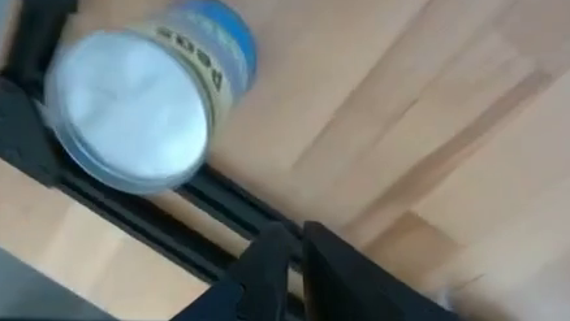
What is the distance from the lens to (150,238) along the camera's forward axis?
0.30 meters

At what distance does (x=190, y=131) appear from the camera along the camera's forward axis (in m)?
0.16

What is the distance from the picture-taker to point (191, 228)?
30.5 cm

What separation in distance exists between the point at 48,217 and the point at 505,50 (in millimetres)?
334

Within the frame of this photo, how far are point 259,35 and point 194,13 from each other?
50mm

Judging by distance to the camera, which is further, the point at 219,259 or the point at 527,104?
the point at 219,259

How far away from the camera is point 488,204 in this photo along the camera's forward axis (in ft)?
0.89

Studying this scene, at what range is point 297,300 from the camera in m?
0.32

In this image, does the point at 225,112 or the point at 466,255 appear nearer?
the point at 225,112

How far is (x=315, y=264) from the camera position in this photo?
0.09 m

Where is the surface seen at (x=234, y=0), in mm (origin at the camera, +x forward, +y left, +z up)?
(230, 28, 88)

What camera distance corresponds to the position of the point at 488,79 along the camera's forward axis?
0.23 metres

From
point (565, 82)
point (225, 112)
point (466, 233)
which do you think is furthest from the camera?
point (466, 233)

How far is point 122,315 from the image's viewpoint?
367 millimetres

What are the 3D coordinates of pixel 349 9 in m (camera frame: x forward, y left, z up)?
(0.226, -0.033, 0.079)

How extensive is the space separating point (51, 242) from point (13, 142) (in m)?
0.11

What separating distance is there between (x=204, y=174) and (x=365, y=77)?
118 mm

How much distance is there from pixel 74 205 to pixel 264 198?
0.491 feet

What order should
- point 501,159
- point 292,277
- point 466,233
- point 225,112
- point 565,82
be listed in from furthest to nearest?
point 292,277 > point 466,233 > point 501,159 > point 565,82 > point 225,112

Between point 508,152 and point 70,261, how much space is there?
0.34m

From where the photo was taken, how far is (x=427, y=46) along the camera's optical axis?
23.0 centimetres

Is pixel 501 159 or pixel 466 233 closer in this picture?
pixel 501 159

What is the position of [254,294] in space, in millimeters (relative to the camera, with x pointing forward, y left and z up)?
(66, 5, -21)
